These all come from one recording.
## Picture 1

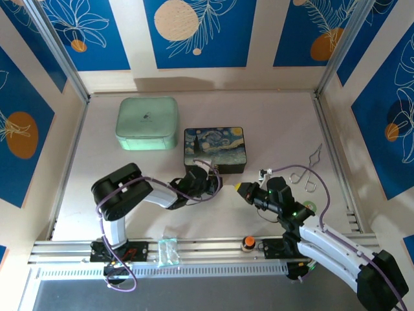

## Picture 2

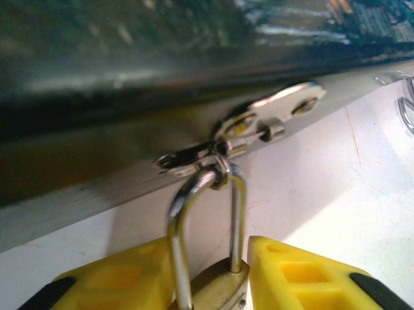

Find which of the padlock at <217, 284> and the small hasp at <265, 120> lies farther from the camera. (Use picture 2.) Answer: The padlock.
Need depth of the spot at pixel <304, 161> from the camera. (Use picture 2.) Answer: 16.4 centimeters.
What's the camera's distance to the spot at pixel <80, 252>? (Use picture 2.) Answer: 8.6 centimeters.
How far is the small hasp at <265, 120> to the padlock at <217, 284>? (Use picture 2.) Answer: 6.2 centimeters.
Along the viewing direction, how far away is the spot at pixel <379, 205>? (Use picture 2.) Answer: 19.1 centimeters.
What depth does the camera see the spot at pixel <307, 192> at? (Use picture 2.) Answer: 15.4 centimeters.
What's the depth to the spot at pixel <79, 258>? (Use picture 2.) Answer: 8.5 centimeters.
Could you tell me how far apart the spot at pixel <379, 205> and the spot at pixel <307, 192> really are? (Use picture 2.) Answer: 8.0 centimeters.
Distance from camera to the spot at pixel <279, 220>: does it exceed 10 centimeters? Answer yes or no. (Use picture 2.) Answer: Yes.
